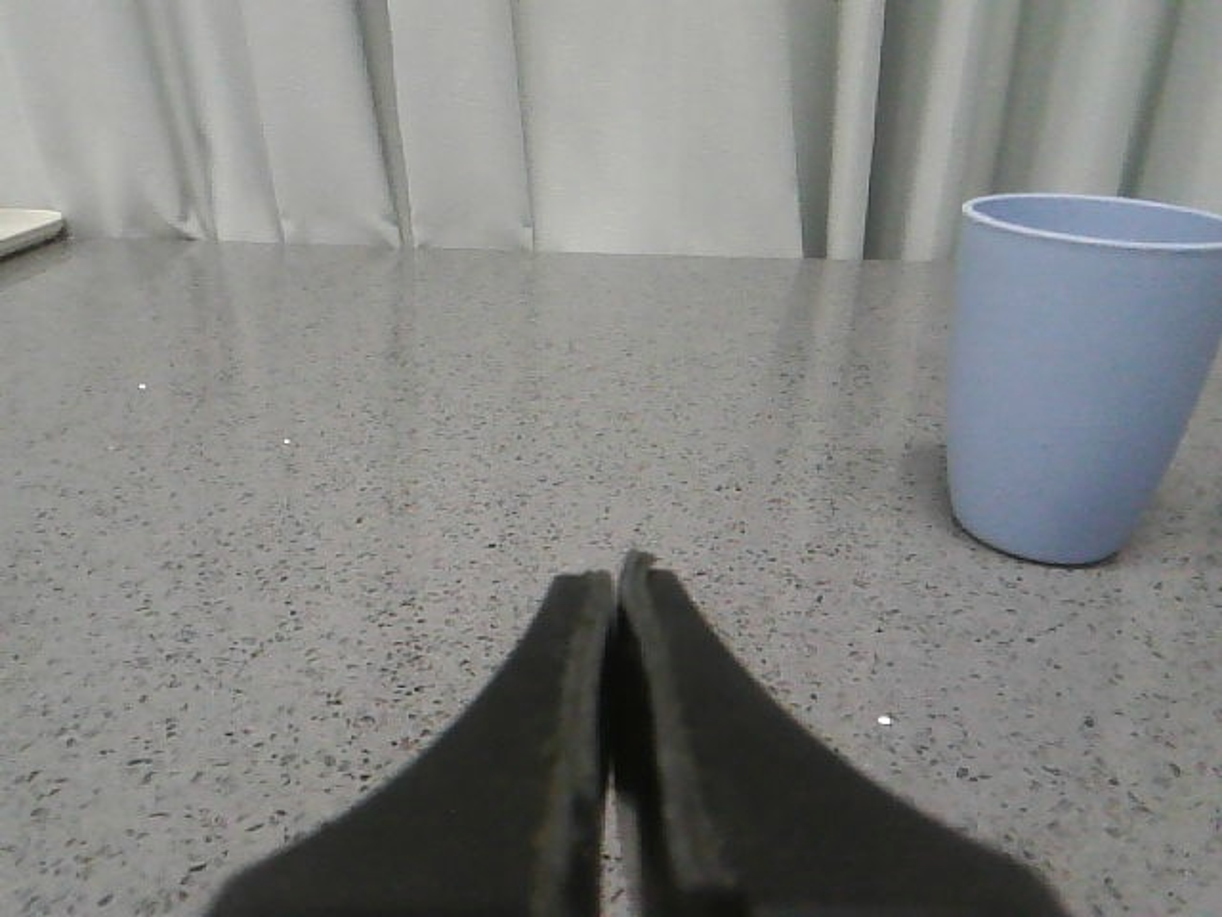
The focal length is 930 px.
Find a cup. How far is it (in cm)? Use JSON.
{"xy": [1089, 297], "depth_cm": 25.3}
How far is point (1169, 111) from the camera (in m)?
0.68
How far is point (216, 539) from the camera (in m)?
0.30
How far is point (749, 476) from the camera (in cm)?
35.1
